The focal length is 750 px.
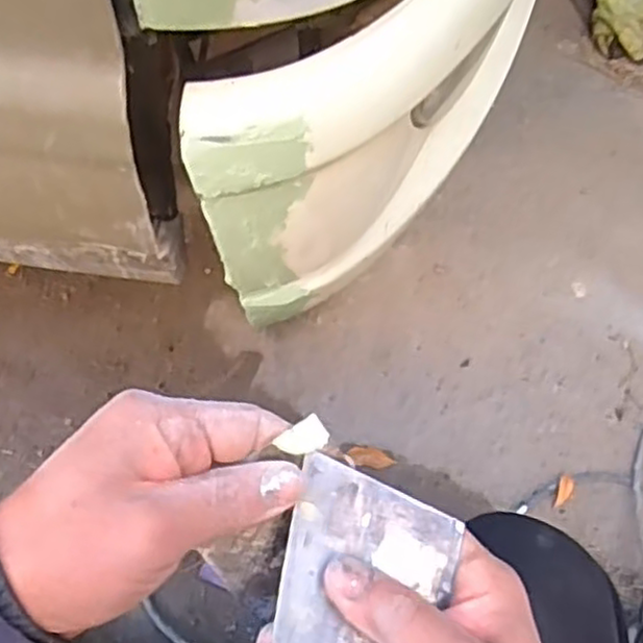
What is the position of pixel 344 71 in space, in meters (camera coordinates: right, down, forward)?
(0.012, -0.129, 0.394)

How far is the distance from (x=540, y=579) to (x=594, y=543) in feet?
1.339

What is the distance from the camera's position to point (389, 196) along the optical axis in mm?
536

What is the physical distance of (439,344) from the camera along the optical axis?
3.110 feet

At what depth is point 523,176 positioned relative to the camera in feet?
3.465

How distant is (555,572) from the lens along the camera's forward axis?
496 mm

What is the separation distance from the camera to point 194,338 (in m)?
0.949

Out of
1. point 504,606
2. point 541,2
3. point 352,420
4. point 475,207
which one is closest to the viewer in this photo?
point 504,606

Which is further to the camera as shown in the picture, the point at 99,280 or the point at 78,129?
the point at 99,280

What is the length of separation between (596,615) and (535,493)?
0.378 meters

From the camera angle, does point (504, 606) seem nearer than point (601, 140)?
Yes

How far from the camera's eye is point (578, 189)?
1049 millimetres

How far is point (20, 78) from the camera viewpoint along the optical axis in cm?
35.8

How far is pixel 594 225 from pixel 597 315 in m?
0.135

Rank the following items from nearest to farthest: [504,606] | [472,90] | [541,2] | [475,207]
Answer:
[504,606]
[472,90]
[475,207]
[541,2]

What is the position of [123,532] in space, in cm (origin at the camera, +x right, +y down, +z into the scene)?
(-7.2, 7.7, 27.0)

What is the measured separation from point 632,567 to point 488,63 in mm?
583

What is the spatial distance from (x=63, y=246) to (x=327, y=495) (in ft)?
0.930

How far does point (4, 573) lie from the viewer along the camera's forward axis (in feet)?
0.865

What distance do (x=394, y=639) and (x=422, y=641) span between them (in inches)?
0.44

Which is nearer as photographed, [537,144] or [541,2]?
[537,144]

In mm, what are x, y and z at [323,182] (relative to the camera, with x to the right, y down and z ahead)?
(1, -81, 442)

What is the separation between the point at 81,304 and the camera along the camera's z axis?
962 mm
